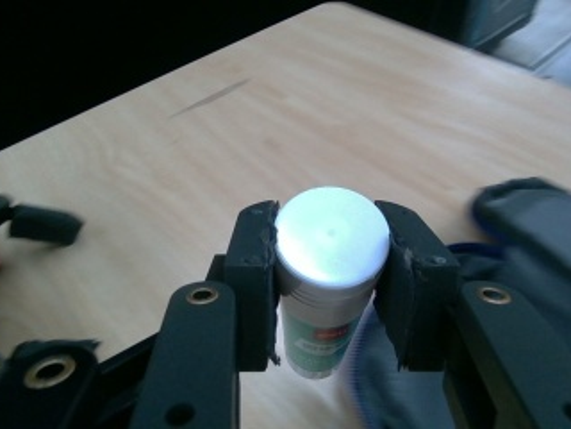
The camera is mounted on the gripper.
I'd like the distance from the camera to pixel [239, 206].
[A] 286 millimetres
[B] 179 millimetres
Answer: [A] 286 millimetres
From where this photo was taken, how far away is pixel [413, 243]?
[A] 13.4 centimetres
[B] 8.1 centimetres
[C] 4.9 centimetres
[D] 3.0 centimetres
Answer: [B] 8.1 centimetres
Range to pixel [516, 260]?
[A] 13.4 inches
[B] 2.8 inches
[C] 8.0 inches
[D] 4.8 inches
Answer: [C] 8.0 inches
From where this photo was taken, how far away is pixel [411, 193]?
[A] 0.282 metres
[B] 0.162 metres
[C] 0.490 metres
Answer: [A] 0.282 metres
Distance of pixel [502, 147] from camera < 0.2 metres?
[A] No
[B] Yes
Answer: [A] No
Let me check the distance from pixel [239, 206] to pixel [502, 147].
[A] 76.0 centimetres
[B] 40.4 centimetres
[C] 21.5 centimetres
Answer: [C] 21.5 centimetres
